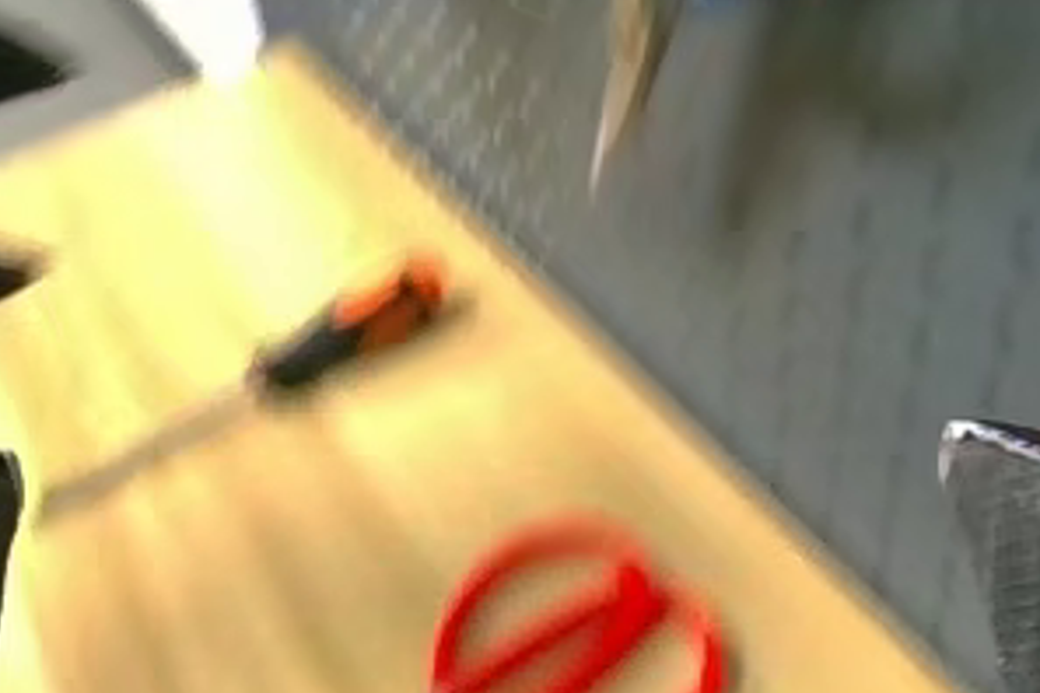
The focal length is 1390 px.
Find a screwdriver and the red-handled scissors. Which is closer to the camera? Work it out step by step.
Screwdriver: pixel (390, 313), depth ≈ 53.0 cm
Red-handled scissors: pixel (530, 677), depth ≈ 41.7 cm
Compare the depths: 41.7 < 53.0
Closer to the camera: red-handled scissors
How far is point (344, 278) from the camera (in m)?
0.567
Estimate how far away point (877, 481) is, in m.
0.395
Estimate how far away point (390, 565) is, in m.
0.459
